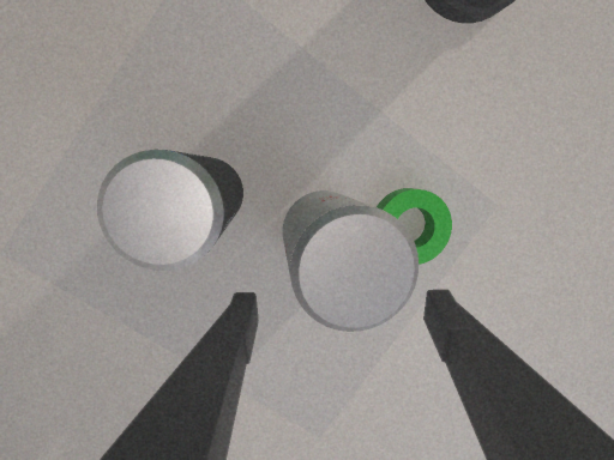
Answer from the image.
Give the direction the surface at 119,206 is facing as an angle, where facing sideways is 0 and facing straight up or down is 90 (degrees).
90
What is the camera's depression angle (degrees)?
79
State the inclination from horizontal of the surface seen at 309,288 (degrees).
0
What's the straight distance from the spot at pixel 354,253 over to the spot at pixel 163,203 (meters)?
0.090
